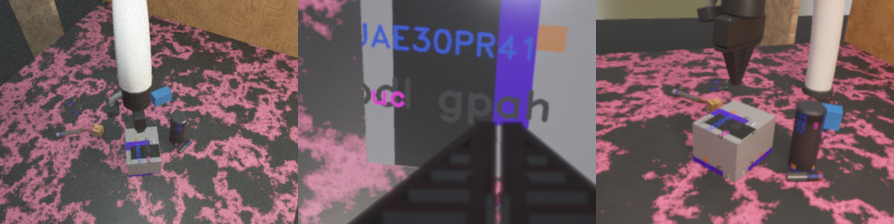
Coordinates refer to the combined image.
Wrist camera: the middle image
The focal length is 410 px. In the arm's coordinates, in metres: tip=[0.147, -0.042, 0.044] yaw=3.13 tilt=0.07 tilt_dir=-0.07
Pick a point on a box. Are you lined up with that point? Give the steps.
Box: pixel (508, 49)
Going straight down, the gripper lands at: (510, 63)
Error right in the image: about -0.001 m
Error up in the image: about 0.006 m
Image right, in the arm's axes = (cos(yaw), sin(yaw)) = (cos(3.13), sin(3.13)) = (-1.000, 0.012)
Image up, in the arm's axes = (-sin(yaw), cos(yaw)) = (-0.012, -1.000)
Move = error right * image right + error up * image up = -0.001 * (-1.000, 0.012) + 0.006 * (-0.012, -1.000) = (0.001, -0.006) m
Goal = tip + move = (0.147, -0.042) + (0.001, -0.006) = (0.148, -0.048) m
Length of the move = sqrt(0.001^2 + (-0.006)^2) = 0.006 m
Lined up (within 0.02 m)? 0.006 < 0.02, so yes
